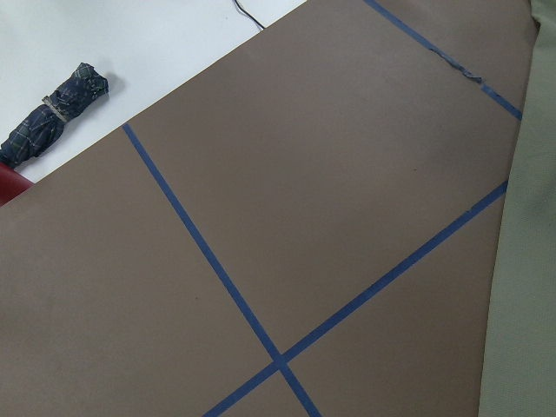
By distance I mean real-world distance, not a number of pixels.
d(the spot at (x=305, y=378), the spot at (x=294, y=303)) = 8 cm
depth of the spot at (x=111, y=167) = 56 cm
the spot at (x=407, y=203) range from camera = 47 cm
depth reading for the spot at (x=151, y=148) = 57 cm
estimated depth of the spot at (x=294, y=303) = 45 cm
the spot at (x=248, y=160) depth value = 53 cm
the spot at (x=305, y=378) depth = 42 cm
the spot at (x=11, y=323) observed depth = 50 cm
